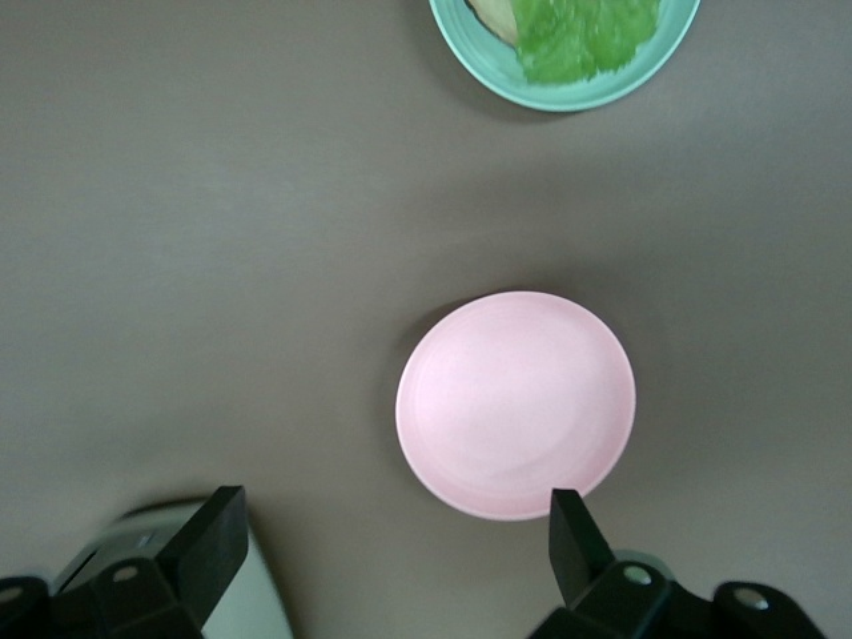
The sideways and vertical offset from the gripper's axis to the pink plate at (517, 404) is 8.5 cm right and 3.0 cm down.
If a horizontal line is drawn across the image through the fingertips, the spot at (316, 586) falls below it.
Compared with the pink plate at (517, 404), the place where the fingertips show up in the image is lower.
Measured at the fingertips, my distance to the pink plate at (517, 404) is 29.2 cm.
